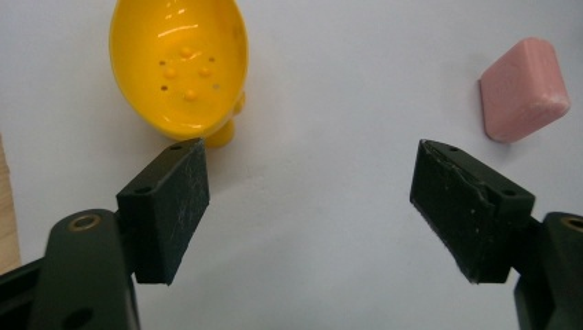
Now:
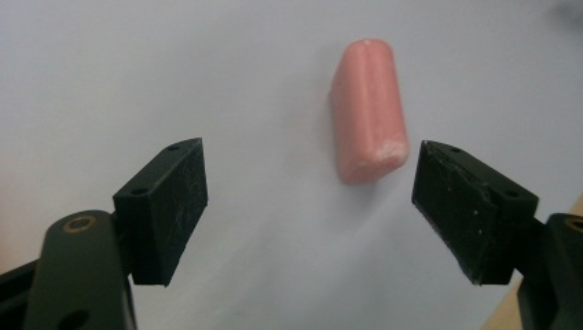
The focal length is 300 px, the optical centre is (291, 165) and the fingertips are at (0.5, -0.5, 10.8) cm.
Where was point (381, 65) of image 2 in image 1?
[548, 54]
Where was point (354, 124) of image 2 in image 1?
[527, 81]
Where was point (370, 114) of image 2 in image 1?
[543, 75]
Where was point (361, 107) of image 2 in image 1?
[535, 72]
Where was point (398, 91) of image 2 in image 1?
[559, 72]
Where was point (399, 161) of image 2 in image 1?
[563, 110]
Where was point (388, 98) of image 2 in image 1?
[555, 72]
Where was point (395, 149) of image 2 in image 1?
[562, 99]
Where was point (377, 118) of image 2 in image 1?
[548, 79]
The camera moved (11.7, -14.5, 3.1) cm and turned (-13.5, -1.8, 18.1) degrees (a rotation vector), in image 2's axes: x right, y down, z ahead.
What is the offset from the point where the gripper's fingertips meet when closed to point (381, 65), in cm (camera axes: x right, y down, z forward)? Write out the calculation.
Match in image 1: (548, 54)
Lens distortion: small
Without the rotation = (548, 54) rotated by (13.5, 1.8, -18.1) degrees = (541, -137)
Parallax in y = -137 - 65 = -202 px
Pixels from centre = -137 - 165 = -302 px
Depth = (focal length · move down - pixels from centre · move ahead) / parallax = (300 · (-14.5) - (-302) · 3.1) / (-202) = (-4350 - (-936.2)) / (-202) = -3413.8 / (-202) = 16.9 cm
Right of the camera = (x - centre x) · depth / focal length = (381 - 291) · 16.9 / 300 = 5.1 cm
Down from the camera = (y - centre y) · depth / focal length = (65 - 165) · 16.9 / 300 = -5.6 cm
Offset = (right, down, depth) - fingertips = (5.1, -5.6, 16.9) - (0.5, -0.5, 10.8) = (4.6, -5.1, 6.1) cm
Between the fingers? no
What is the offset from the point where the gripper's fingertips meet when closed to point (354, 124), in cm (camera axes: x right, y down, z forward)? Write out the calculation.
Match in image 1: (527, 81)
Lens distortion: small
Without the rotation = (527, 81) rotated by (13.5, 1.8, -18.1) degrees = (520, -92)
Parallax in y = -92 - 124 = -216 px
Pixels from centre = -92 - 165 = -257 px
Depth = (focal length · move down - pixels from centre · move ahead) / parallax = (300 · (-14.5) - (-257) · 3.1) / (-216) = (-4350 - (-796.7)) / (-216) = -3553.3 / (-216) = 16.5 cm
Right of the camera = (x - centre x) · depth / focal length = (354 - 291) · 16.5 / 300 = 3.5 cm
Down from the camera = (y - centre y) · depth / focal length = (124 - 165) · 16.5 / 300 = -2.3 cm
Offset = (right, down, depth) - fingertips = (3.5, -2.3, 16.5) - (0.5, -0.5, 10.8) = (3.0, -1.8, 5.7) cm
Between the fingers? no
